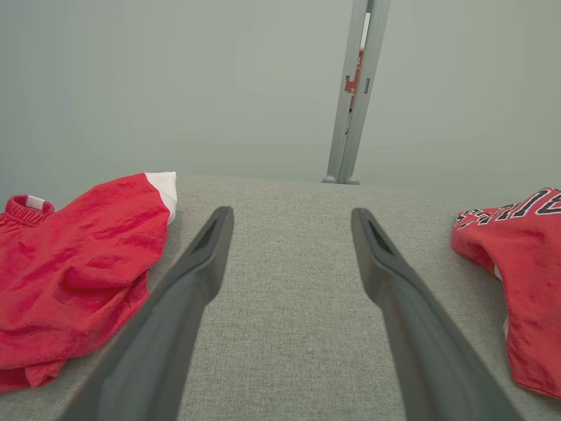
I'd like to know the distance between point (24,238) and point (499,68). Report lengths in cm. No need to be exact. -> 92 centimetres
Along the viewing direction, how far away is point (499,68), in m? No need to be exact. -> 0.64 metres
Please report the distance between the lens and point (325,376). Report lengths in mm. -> 198 millimetres
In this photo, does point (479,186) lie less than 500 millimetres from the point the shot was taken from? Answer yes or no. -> No
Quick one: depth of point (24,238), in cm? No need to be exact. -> 26 centimetres
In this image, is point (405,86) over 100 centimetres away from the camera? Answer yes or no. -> No
